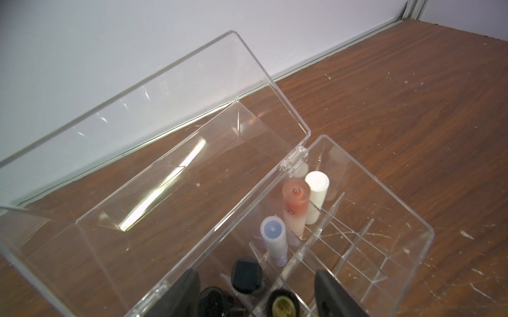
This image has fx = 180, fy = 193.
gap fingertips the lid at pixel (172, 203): 8in
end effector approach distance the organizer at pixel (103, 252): 4in
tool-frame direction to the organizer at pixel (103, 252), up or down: down
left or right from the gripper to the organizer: left
